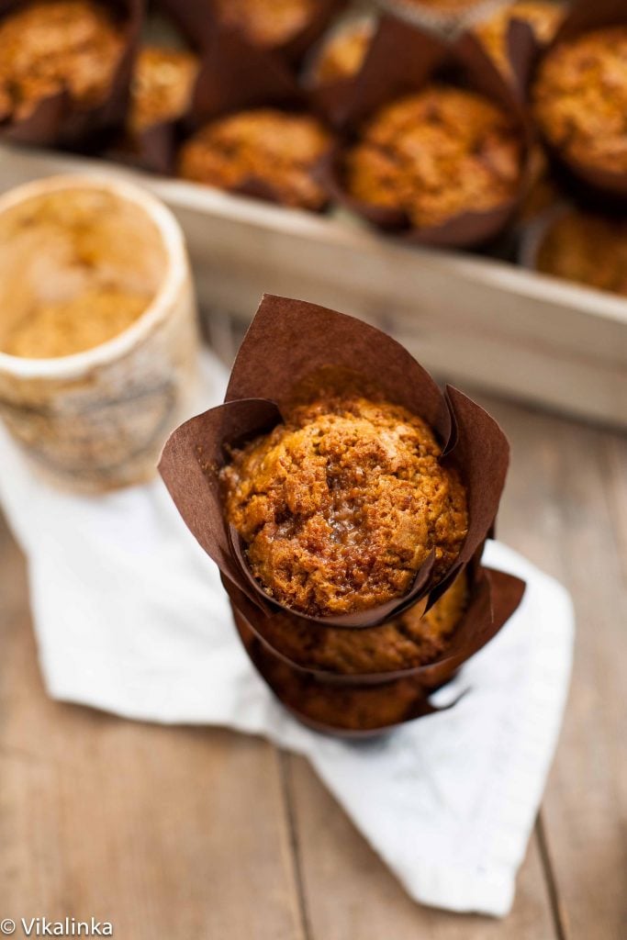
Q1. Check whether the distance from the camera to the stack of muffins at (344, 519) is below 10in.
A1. No

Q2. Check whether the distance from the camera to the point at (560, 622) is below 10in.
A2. No

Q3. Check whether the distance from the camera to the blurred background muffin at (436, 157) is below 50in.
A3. Yes

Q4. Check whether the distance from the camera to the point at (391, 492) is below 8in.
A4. No

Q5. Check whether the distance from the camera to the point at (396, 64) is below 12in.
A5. No

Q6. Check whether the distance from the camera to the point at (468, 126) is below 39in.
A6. Yes

